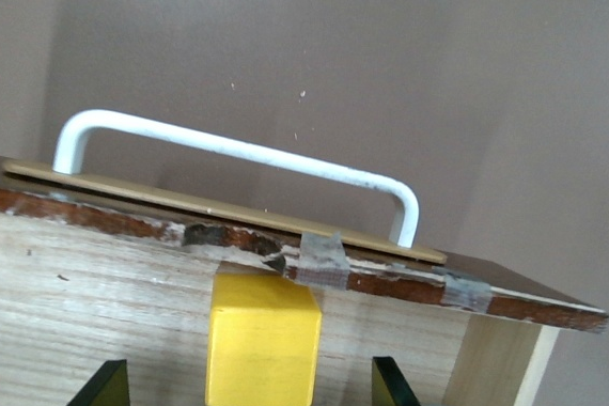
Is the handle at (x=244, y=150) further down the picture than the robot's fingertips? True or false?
False.
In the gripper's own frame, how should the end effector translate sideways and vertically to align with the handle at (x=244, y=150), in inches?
The gripper should go 0.2 in to the left and 3.4 in up.
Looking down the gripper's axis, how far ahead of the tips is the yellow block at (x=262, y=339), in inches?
Something like 0.6 in.
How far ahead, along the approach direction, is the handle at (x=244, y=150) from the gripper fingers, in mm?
Something like 28 mm.
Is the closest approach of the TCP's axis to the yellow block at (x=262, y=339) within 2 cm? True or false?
true
